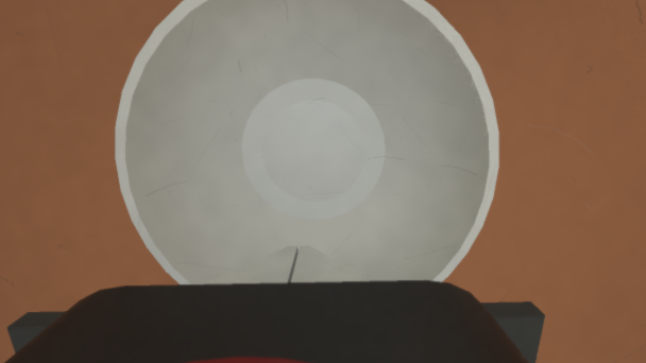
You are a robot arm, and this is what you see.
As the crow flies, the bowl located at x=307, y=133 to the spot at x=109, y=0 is 0.094 m.
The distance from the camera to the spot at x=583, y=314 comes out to 0.160 m.
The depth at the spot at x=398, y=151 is 0.127 m.
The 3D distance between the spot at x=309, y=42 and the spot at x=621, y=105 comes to 0.138 m.
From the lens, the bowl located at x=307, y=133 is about 0.130 m away.
